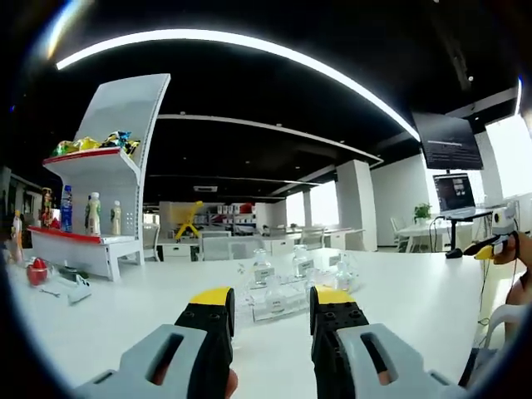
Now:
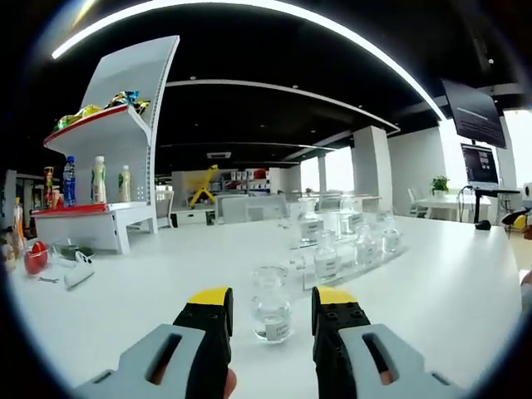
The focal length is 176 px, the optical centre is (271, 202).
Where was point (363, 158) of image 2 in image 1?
[347, 192]
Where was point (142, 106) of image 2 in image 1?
[133, 146]
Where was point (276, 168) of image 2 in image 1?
[262, 203]
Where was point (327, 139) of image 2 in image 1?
[312, 174]
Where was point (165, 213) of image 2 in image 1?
[151, 244]
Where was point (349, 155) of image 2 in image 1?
[333, 189]
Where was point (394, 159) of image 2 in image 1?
[378, 190]
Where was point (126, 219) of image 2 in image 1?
[117, 252]
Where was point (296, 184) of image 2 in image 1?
[282, 219]
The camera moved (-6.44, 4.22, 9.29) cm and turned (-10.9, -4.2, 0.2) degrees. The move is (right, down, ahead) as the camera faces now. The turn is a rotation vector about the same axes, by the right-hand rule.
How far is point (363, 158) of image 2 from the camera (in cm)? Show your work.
Match in image 1: (347, 192)
Lens distortion: too large to triangulate
Depth ≈ 412.2 cm
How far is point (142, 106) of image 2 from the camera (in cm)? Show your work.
Match in image 1: (133, 146)
Lens distortion: too large to triangulate
Depth ≈ 62.6 cm
